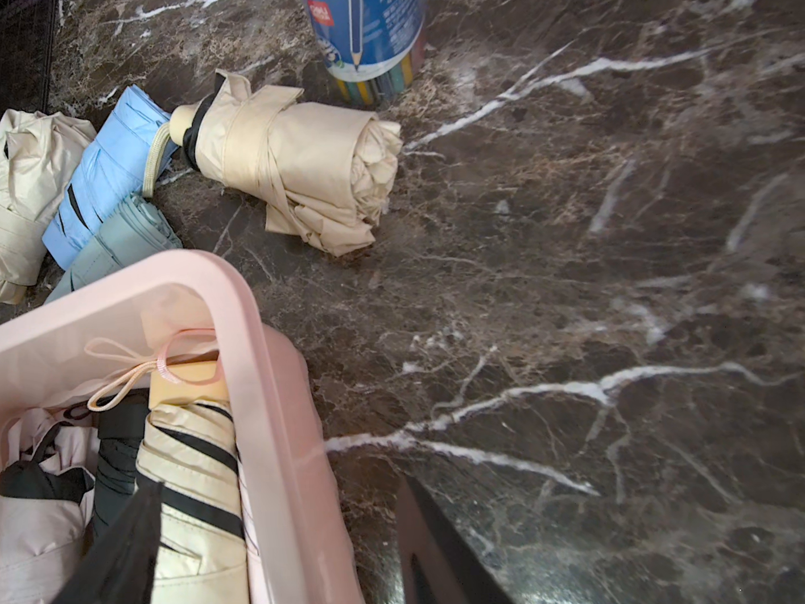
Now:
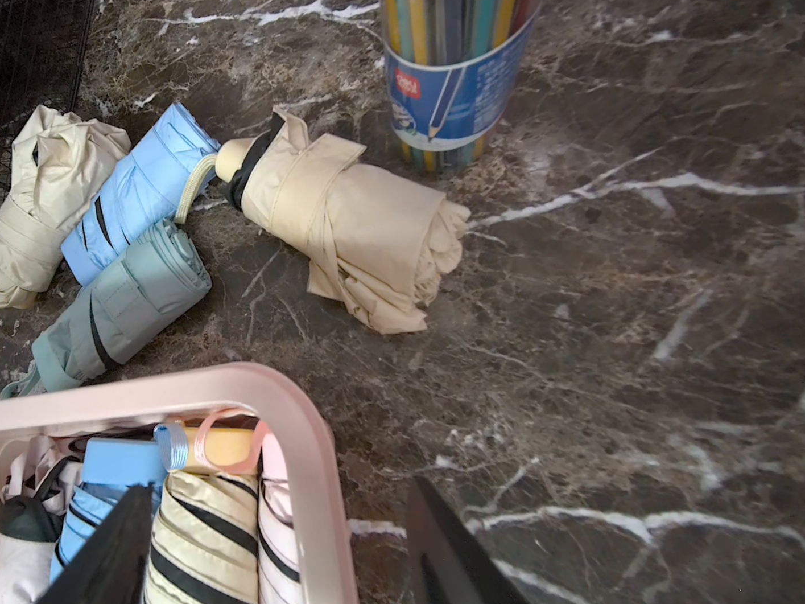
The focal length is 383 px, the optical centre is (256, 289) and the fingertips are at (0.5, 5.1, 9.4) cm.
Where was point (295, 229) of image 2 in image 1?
[245, 172]
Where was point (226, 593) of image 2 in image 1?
[206, 502]
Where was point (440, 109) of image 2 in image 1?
[354, 32]
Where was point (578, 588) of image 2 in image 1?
[547, 460]
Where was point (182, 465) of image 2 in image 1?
[163, 399]
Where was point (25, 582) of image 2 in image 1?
[27, 536]
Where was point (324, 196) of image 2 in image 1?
[266, 134]
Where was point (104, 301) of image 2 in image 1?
[83, 275]
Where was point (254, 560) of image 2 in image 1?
[234, 475]
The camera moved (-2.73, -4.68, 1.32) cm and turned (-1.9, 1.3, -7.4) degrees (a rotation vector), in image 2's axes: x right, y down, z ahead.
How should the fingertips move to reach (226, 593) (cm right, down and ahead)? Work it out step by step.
Same point in image 1: (206, 502)
Lens distortion: small
With the camera's turn undone = (206, 502) rotated by (1.9, -1.3, 7.4) degrees = (172, 478)
Shift in y = 478 − 593 = -115 px
Pixels from centre = 478 − 289 = 189 px
Depth = (focal length × move down − pixels from centre × move ahead) / shift = (383 × (-4.68) − 189 × 1.32) / (-115) = (-1792.44 − 249.48) / (-115) = -2041.92 / (-115) = 17.8 cm
Right of the camera ≈ -1.4 cm
Down from the camera ≈ 13.2 cm
Offset = (right, down, depth) − fingertips = (-1.4, 13.2, 17.8) − (0.5, 5.1, 9.4) = (-1.9, 8.1, 8.4) cm
Between the fingers? no
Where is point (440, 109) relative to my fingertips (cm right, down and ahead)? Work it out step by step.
Same point in image 1: (354, 32)
Lens distortion: small, but non-square pixels can throw off triangulation
Estimated depth ≈ 19.7 cm
Right of the camera ≈ 9.5 cm
Down from the camera ≈ -8.6 cm
Offset = (right, down, depth) − fingertips = (9.5, -8.6, 19.7) − (0.5, 5.1, 9.4) = (9.0, -13.7, 10.3) cm
Between the fingers? no
